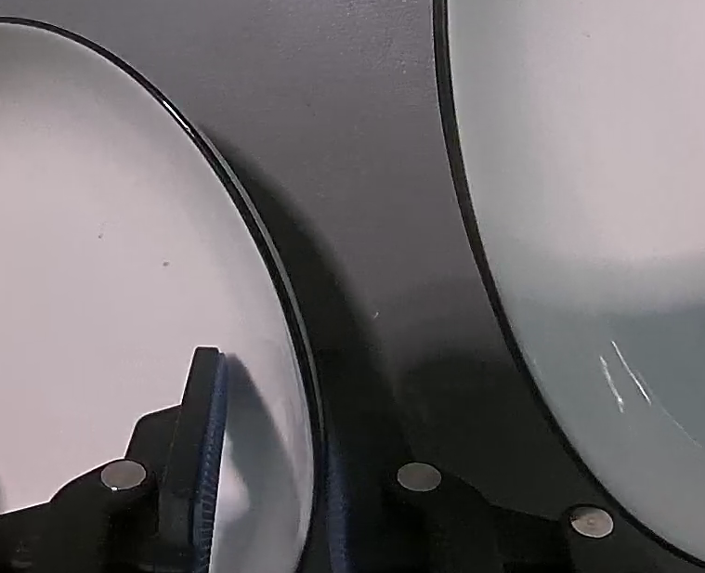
For this image, determine the depth of pixel x=123, y=536. Give it in m. Roughly is fine. Roughly 0.07 m from the viewpoint.
So how far away from us is pixel x=220, y=326 in this picture (m)? Roughly is fine. I'd say 0.12 m.
Pixel x=167, y=271 — depth (m)? Roughly is fine. Its depth is about 0.12 m.
Is pixel x=292, y=468 out past 0.2 m from the camera? No
